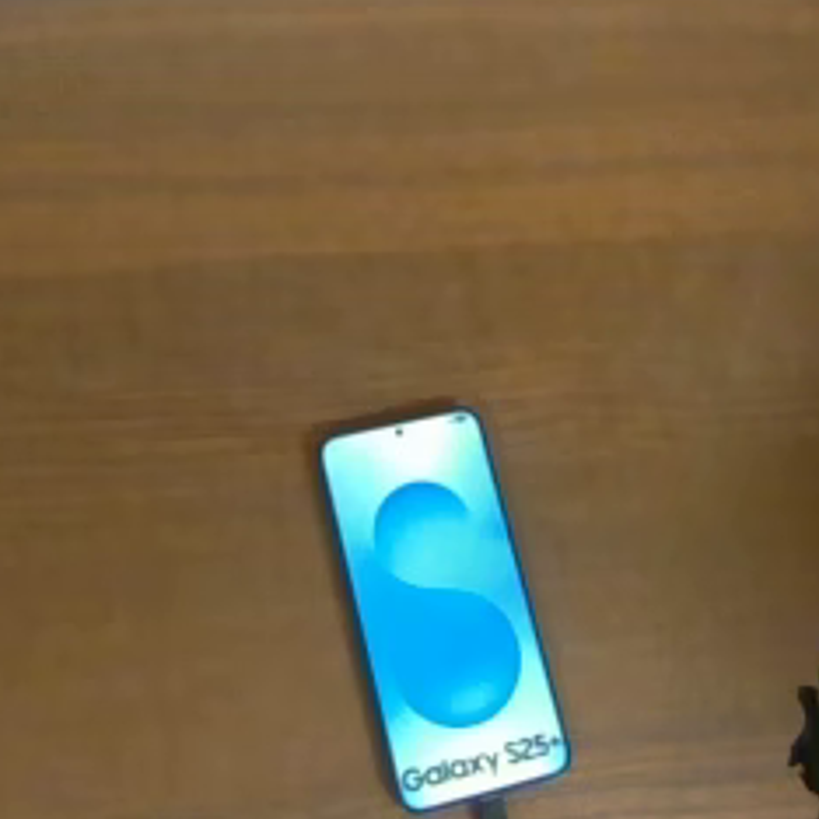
The phone: how wide? Reply in plain English.
That'd be about 0.075 meters.
What depth would a depth sensor at the camera report for the phone? Reply in plain English.
The depth is 0.486 meters.
Length of the phone? Reply in plain English.
That's around 0.159 meters.
